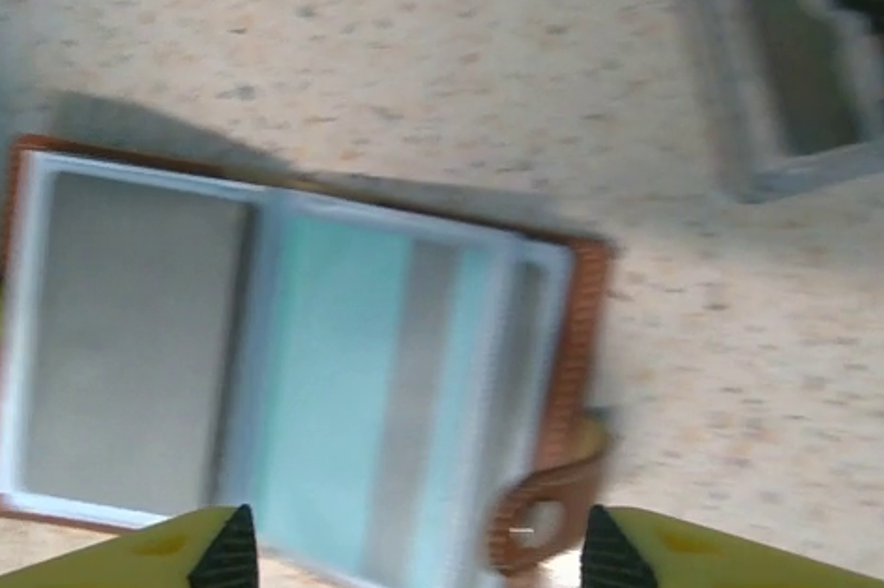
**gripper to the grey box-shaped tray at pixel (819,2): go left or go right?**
Right.

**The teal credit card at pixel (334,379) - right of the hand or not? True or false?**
False.

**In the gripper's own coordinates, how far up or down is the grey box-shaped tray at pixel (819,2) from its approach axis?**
Up: 6 centimeters.

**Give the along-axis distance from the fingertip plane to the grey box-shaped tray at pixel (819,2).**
6 centimeters.

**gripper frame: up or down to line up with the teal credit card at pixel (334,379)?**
Down.

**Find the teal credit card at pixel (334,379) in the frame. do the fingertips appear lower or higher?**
Lower.

